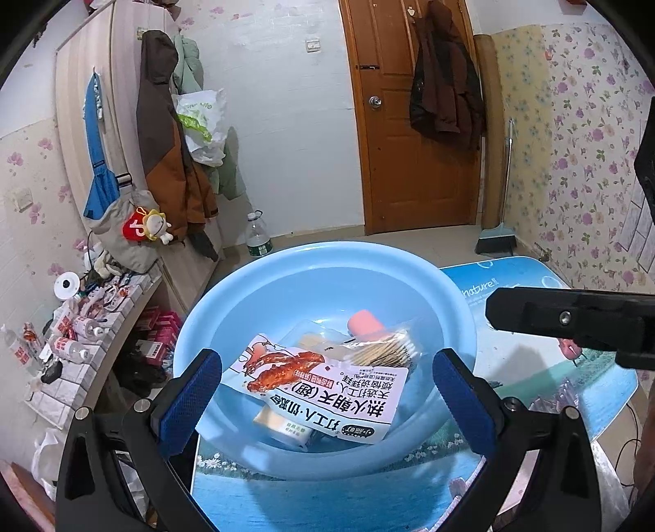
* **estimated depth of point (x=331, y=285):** 30.5 cm
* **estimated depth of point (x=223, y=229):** 159.9 cm
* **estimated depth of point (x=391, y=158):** 140.9 cm
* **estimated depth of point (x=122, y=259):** 71.6 cm
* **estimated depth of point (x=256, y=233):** 153.2 cm
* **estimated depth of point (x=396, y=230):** 169.6 cm
